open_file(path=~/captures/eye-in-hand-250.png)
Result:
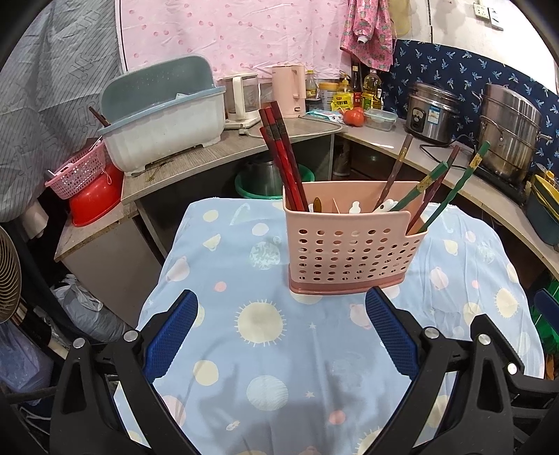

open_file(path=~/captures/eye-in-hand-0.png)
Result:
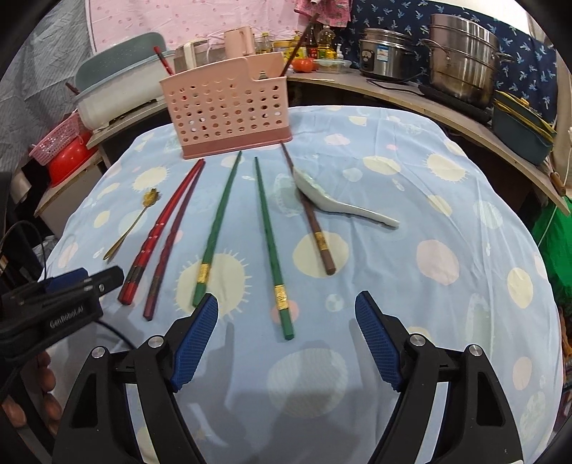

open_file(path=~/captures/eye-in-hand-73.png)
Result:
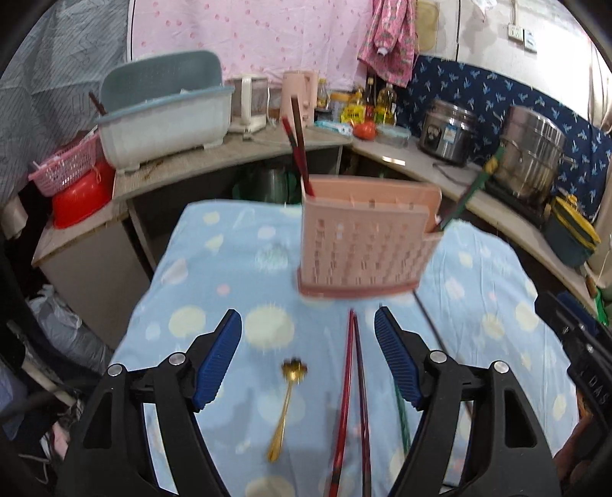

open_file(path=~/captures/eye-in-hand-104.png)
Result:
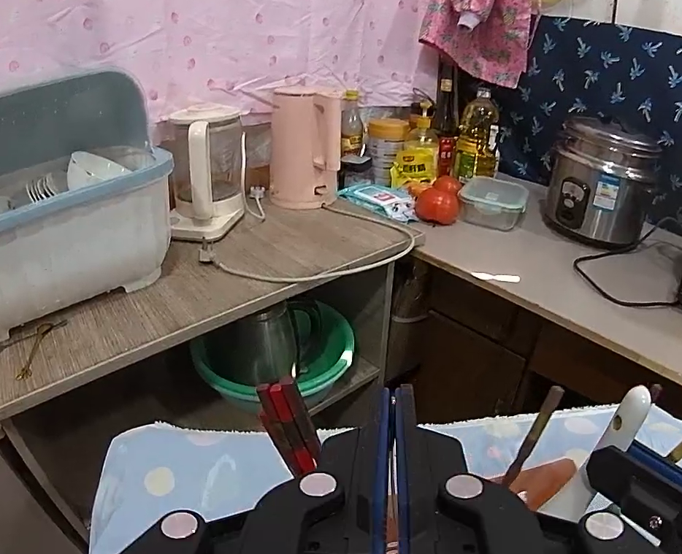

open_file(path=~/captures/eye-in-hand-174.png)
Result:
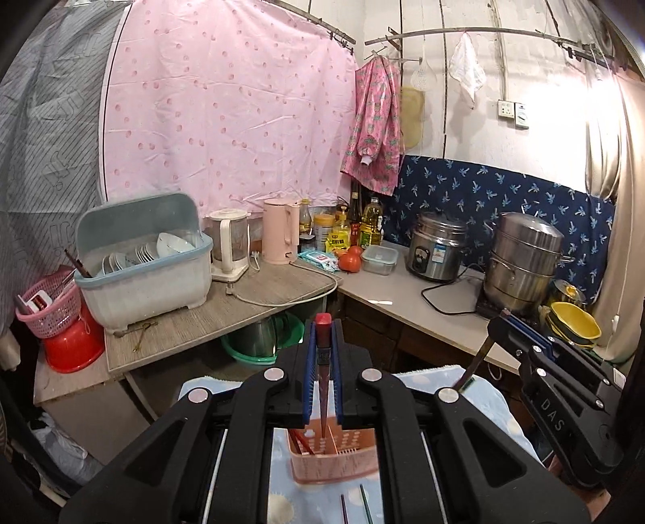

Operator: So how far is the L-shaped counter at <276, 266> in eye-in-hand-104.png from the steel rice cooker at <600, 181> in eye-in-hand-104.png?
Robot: About 658mm
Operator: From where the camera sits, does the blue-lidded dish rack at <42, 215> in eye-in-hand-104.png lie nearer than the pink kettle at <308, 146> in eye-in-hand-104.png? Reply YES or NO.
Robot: YES
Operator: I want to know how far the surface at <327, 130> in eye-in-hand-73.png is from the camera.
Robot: About 847mm
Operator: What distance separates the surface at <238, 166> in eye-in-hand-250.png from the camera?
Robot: About 924mm
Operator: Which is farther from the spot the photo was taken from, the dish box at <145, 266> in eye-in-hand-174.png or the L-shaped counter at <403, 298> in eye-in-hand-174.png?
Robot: The L-shaped counter
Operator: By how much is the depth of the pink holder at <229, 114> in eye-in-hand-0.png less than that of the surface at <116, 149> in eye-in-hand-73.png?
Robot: 127mm
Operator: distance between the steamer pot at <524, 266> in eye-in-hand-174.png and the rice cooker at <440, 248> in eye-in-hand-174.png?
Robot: About 359mm
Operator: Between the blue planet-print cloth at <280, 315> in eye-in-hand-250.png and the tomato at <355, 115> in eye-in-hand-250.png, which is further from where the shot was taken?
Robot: The tomato
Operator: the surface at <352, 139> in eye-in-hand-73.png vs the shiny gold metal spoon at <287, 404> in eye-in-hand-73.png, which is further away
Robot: The surface at <352, 139> in eye-in-hand-73.png
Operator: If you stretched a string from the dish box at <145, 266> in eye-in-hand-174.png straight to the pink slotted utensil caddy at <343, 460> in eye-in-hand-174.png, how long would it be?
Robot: About 552mm
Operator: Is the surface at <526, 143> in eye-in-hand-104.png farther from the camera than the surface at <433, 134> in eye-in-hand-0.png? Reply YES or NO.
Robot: YES
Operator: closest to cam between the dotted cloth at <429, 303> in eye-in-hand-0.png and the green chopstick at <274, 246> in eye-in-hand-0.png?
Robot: The dotted cloth
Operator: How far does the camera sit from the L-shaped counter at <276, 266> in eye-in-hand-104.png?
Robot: About 708mm
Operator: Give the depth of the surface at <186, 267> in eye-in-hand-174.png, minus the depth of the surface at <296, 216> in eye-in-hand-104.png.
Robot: -334mm
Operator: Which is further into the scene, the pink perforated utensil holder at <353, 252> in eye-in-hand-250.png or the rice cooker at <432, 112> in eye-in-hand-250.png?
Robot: The rice cooker
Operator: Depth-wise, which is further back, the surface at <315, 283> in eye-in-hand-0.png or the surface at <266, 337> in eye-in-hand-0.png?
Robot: The surface at <315, 283> in eye-in-hand-0.png
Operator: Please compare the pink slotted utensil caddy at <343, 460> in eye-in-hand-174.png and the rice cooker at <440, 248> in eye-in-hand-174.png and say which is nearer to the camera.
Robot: The pink slotted utensil caddy
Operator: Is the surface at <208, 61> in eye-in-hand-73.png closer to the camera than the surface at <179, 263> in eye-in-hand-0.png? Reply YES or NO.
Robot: NO
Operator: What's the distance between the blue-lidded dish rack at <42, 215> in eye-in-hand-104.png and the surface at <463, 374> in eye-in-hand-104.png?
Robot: About 914mm
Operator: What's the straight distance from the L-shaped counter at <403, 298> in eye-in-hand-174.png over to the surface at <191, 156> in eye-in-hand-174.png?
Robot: About 880mm
